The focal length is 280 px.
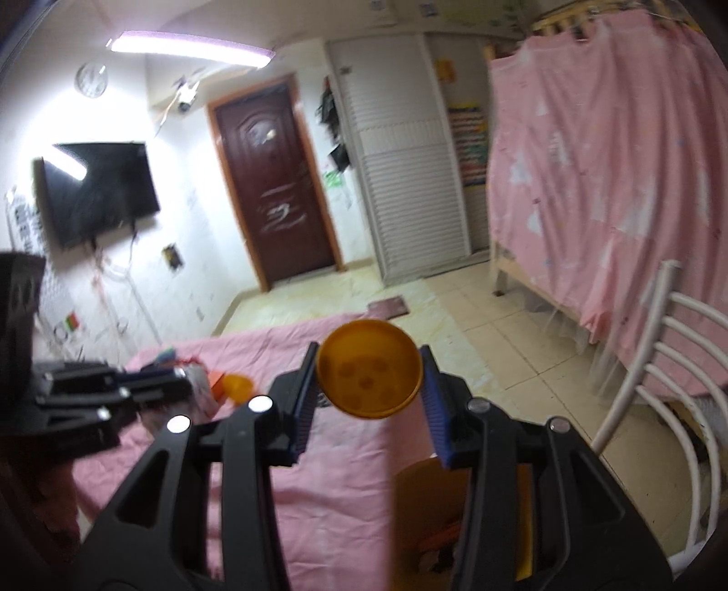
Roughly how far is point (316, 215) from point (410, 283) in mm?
1165

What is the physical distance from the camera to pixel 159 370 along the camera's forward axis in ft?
0.49

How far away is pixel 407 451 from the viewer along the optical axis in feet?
1.07

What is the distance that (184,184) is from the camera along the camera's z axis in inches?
78.55

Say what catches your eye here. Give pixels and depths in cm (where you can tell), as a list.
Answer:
- white chair [643, 357]
- round yellow cup [369, 381]: 10.6 cm

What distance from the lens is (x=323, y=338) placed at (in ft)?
1.32

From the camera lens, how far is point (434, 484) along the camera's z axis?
304mm

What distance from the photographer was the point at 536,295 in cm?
141.8

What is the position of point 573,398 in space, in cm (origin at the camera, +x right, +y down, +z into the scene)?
(85.4, 47.1, 87.3)

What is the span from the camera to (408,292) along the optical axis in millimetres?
2083

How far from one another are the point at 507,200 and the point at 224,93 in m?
2.56

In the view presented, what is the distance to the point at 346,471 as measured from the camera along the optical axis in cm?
20.3

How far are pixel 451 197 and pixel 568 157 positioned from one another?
117.0 cm

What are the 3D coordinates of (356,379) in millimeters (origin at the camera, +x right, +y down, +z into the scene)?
(-5, 37, 107)

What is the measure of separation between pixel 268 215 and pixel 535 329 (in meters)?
2.46

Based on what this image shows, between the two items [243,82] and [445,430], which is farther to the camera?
[243,82]

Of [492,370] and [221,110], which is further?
[221,110]
